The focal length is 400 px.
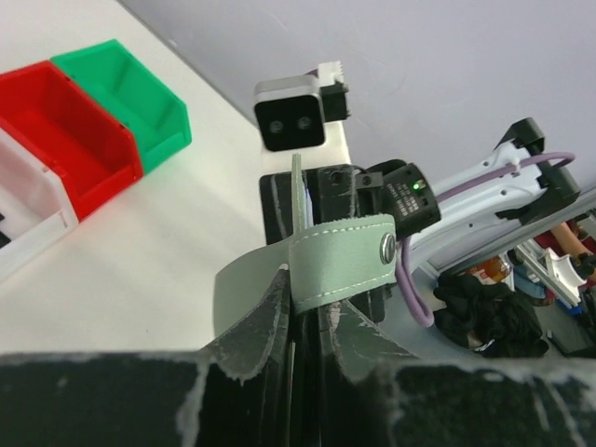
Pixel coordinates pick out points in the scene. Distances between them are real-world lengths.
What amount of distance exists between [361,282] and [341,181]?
0.132 meters

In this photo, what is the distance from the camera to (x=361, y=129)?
850 mm

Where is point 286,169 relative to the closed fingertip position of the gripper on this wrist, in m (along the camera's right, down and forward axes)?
(-0.010, -0.056, 0.124)

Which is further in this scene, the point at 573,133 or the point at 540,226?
the point at 540,226

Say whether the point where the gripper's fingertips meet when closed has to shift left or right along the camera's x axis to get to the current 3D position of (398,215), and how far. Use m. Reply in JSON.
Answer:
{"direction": "right", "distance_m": 0.076}

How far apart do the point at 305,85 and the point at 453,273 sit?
0.816m

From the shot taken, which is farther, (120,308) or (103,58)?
(103,58)

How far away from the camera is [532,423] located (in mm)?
30

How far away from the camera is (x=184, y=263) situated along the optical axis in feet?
1.918

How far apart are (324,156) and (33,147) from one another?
1.202 feet

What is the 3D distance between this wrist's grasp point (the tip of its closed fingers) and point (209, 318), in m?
0.447

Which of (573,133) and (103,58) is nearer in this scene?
(103,58)

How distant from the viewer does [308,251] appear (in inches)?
4.31

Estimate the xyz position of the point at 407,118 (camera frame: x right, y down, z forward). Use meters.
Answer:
(0.220, -0.210, 0.800)

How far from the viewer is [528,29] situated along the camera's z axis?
64.0 cm

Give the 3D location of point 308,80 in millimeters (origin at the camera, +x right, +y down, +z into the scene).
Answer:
(7, -87, 246)

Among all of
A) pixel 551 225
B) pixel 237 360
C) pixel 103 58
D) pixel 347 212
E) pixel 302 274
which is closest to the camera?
pixel 237 360

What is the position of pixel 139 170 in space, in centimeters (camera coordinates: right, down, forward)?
(-22.3, -7.4, 57.4)

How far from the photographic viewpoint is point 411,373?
33 mm

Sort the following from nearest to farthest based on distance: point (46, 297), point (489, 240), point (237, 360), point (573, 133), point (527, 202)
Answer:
1. point (237, 360)
2. point (527, 202)
3. point (46, 297)
4. point (573, 133)
5. point (489, 240)

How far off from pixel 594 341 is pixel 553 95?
3984 millimetres

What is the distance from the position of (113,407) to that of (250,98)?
92.3 cm

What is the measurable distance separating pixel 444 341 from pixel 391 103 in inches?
20.20

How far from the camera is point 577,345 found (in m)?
3.493

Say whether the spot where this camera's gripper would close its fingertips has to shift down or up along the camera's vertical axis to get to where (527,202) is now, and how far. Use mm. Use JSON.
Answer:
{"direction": "up", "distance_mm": 41}

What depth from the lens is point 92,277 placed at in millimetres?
499

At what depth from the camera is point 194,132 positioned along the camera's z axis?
0.726 metres
